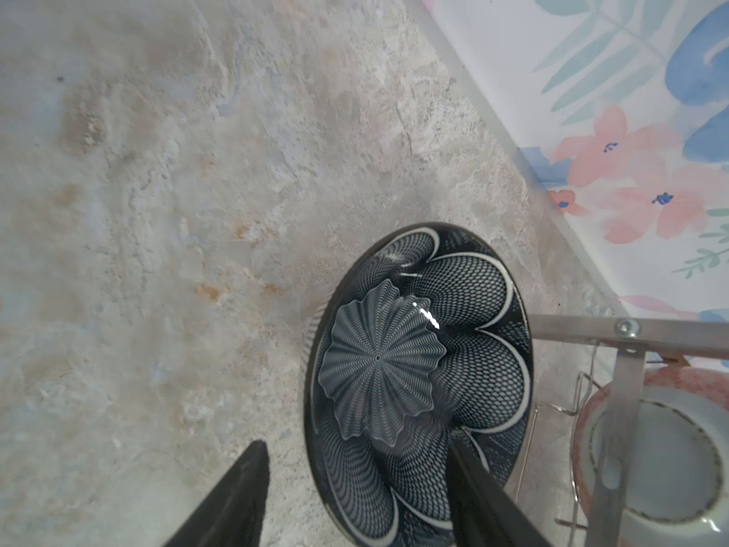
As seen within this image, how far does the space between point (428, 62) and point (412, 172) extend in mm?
73

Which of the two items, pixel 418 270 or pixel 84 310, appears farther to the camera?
pixel 418 270

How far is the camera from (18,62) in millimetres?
102

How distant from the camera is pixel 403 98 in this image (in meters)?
0.19

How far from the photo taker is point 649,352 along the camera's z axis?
15.8 cm

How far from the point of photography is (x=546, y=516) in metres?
0.25

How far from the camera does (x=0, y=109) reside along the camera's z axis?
0.327ft

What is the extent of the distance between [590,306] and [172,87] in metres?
0.37

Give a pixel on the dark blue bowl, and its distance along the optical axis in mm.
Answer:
[418,360], 165 mm

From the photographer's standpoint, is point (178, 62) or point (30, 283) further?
point (178, 62)

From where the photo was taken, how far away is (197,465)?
0.12 metres

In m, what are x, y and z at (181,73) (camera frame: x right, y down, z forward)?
(-0.076, -0.077, 0.128)

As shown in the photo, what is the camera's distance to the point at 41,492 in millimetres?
99

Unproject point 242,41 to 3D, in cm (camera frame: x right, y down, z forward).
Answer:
(-5.6, -9.9, 14.1)

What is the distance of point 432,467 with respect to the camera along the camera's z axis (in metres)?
0.14

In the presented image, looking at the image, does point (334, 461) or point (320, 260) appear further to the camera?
point (320, 260)

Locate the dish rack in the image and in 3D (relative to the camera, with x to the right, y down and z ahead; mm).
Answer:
(626, 379), at (133, 50, 155)

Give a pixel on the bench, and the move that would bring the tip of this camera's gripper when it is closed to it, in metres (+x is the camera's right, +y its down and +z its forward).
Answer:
(120,237), offset (-0.090, -0.065, 0.021)

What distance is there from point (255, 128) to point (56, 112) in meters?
0.07

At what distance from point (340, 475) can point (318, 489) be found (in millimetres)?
19
